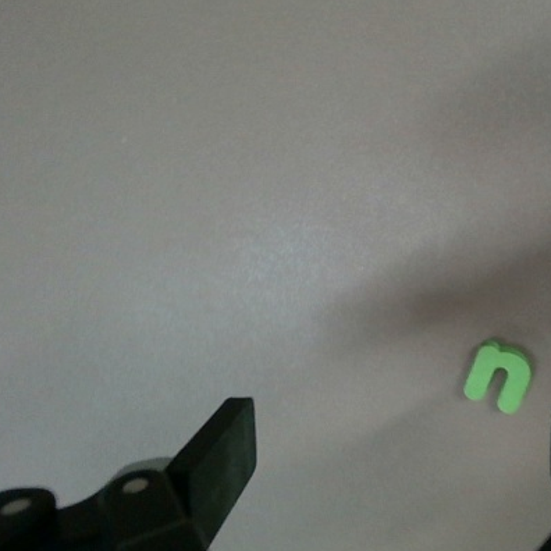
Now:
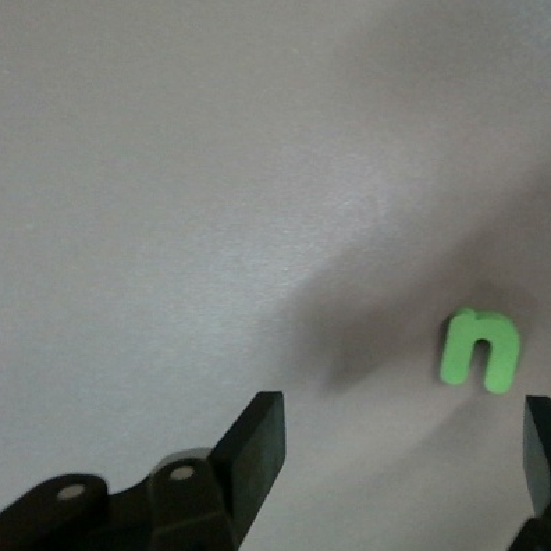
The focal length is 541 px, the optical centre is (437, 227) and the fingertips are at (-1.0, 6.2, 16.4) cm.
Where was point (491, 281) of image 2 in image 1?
[516, 323]
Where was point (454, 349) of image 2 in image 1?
[477, 372]
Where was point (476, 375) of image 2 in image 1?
[491, 395]
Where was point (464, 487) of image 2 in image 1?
[464, 485]
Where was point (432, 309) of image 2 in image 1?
[464, 336]
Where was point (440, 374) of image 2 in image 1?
[463, 390]
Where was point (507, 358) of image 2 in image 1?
[518, 386]
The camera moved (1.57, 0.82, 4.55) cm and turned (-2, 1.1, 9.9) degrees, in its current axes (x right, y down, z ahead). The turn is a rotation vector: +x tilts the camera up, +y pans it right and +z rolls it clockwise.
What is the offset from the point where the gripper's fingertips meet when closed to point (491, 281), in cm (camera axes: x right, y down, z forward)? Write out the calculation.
Match in image 1: (516, 323)
Lens distortion: small
Corrected for the turn = (516, 323) rotated by (2, -1.1, -9.9) degrees = (519, 290)
Disparity in x = 519 − 491 = 28 px
Pixels from centre = 519 − 437 = 82 px
Depth = (focal length × move right − pixels from centre × move ahead) ÷ disparity = (541 × 1.57 − 82 × 4.55) ÷ 28 = (849.37 − 373.1) ÷ 28 = 476.27 ÷ 28 = 17.0 cm
Right of the camera = (x − centre x) × depth ÷ focal length = (491 − 437) × 17.0 ÷ 541 = 1.7 cm
Down from the camera = (y − centre y) × depth ÷ focal length = (281 − 227) × 17.0 ÷ 541 = 1.7 cm
Offset = (right, down, depth) − fingertips = (1.7, 1.7, 17.0) − (-1.0, 6.2, 16.4) = (2.7, -4.5, 0.6) cm
Between the fingers? no
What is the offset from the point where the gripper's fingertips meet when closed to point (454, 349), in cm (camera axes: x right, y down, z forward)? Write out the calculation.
Match in image 1: (477, 372)
Lens distortion: small
Corrected for the turn = (477, 372) rotated by (2, -1.1, -9.9) degrees = (489, 344)
Disparity in x = 489 − 454 = 35 px
Pixels from centre = 489 − 437 = 52 px
Depth = (focal length × move right − pixels from centre × move ahead) ÷ disparity = (541 × 1.57 − 52 × 4.55) ÷ 35 = (849.37 − 236.6) ÷ 35 = 612.77 ÷ 35 = 17.5 cm
Right of the camera = (x − centre x) × depth ÷ focal length = (454 − 437) × 17.5 ÷ 541 = 0.5 cm
Down from the camera = (y − centre y) × depth ÷ focal length = (349 − 227) × 17.5 ÷ 541 = 3.9 cm
Offset = (right, down, depth) − fingertips = (0.5, 3.9, 17.5) − (-1.0, 6.2, 16.4) = (1.5, -2.3, 1.1) cm
Between the fingers? no
